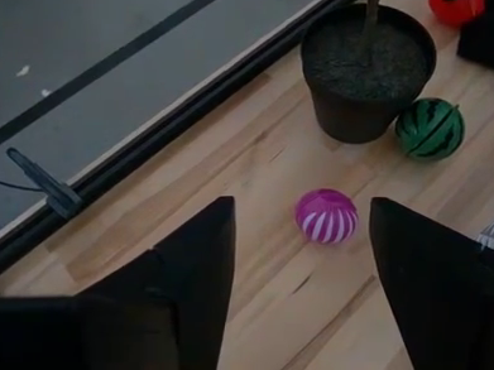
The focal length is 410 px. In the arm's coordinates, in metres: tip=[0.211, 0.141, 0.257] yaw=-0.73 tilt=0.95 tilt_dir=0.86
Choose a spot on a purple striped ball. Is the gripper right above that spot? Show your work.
Purple striped ball: at (325, 207)
Going straight down, the gripper lands at: (293, 361)
Gap right in the image: about 0.030 m
Gap up in the image: about 0.111 m
Image right, in the arm's axes = (cos(yaw), sin(yaw)) = (cos(-0.73), sin(-0.73)) = (0.745, -0.667)
Image up, in the arm's axes = (-sin(yaw), cos(yaw)) = (0.667, 0.745)
Move = gap right * image right + gap up * image up = 0.030 * (0.745, -0.667) + 0.111 * (0.667, 0.745) = (0.096, 0.063) m
Target = tip + move = (0.211, 0.141) + (0.096, 0.063) = (0.307, 0.204) m
Length of the move = sqrt(0.096^2 + 0.063^2) = 0.115 m
Lined up (within 0.02 m)? 0.115 >= 0.02, so no
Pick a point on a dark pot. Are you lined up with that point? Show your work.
Dark pot: at (354, 119)
Going straight down, the gripper lands at: (293, 361)
Gap right in the image: about 0.061 m
Gap up in the image: about 0.189 m
Image right, in the arm's axes = (cos(yaw), sin(yaw)) = (cos(-0.73), sin(-0.73)) = (0.745, -0.667)
Image up, in the arm's axes = (-sin(yaw), cos(yaw)) = (0.667, 0.745)
Move = gap right * image right + gap up * image up = 0.061 * (0.745, -0.667) + 0.189 * (0.667, 0.745) = (0.172, 0.100) m
Target = tip + move = (0.211, 0.141) + (0.172, 0.100) = (0.383, 0.241) m
Length of the move = sqrt(0.172^2 + 0.100^2) = 0.199 m
Lined up (within 0.02 m)? 0.199 >= 0.02, so no
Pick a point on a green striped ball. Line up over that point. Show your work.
Green striped ball: at (430, 126)
Going straight down, the gripper lands at: (293, 361)
Gap right in the image: about 0.130 m
Gap up in the image: about 0.183 m
Image right, in the arm's axes = (cos(yaw), sin(yaw)) = (cos(-0.73), sin(-0.73)) = (0.745, -0.667)
Image up, in the arm's axes = (-sin(yaw), cos(yaw)) = (0.667, 0.745)
Move = gap right * image right + gap up * image up = 0.130 * (0.745, -0.667) + 0.183 * (0.667, 0.745) = (0.219, 0.050) m
Target = tip + move = (0.211, 0.141) + (0.219, 0.050) = (0.430, 0.191) m
Length of the move = sqrt(0.219^2 + 0.050^2) = 0.225 m
Lined up already (within 0.02 m)? 0.225 >= 0.02, so no
